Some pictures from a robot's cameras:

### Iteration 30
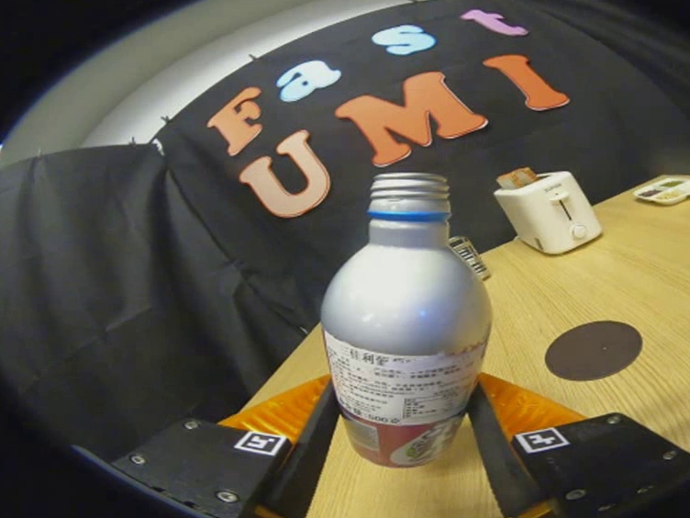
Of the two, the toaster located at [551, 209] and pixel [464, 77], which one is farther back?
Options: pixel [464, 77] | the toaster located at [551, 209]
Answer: pixel [464, 77]
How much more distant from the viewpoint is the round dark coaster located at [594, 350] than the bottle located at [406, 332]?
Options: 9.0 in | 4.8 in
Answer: 4.8 in
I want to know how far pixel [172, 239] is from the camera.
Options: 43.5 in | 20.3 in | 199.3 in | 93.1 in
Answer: 43.5 in
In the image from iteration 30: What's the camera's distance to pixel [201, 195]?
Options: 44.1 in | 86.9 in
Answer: 44.1 in
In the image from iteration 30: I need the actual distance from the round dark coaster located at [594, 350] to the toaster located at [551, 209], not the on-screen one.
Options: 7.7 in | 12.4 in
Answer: 12.4 in

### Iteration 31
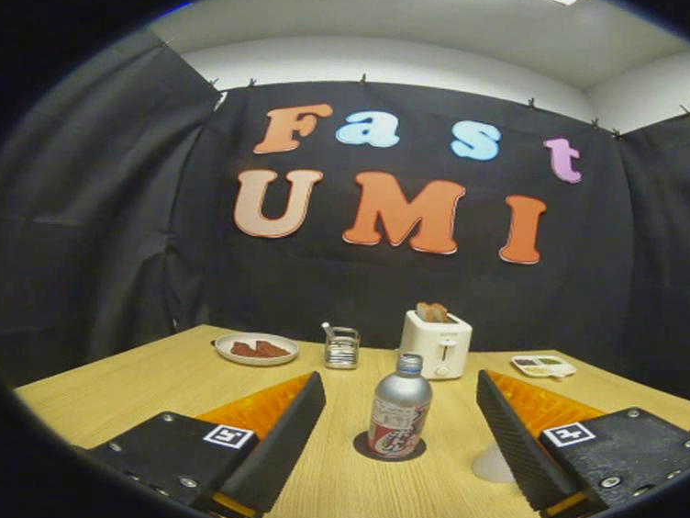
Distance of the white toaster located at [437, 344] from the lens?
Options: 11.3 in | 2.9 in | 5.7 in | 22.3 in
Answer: 22.3 in
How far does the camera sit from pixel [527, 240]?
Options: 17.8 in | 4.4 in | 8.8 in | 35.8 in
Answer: 35.8 in
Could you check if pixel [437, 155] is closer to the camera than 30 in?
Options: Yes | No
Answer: No
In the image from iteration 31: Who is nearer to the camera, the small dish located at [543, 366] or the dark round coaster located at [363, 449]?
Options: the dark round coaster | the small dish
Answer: the dark round coaster
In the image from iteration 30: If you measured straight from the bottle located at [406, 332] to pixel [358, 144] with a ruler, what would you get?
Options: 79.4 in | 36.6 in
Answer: 36.6 in
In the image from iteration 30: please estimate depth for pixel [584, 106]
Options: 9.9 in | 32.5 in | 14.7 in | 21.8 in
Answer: 21.8 in
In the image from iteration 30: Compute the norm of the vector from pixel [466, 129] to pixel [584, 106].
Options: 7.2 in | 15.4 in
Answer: 15.4 in
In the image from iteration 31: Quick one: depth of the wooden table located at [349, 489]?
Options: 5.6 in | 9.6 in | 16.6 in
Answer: 9.6 in
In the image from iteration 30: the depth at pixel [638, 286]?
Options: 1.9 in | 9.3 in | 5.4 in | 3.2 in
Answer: 9.3 in
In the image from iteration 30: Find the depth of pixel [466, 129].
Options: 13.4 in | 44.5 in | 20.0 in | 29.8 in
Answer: 29.8 in
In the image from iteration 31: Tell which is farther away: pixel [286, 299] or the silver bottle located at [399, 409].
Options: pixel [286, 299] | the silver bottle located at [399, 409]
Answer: pixel [286, 299]
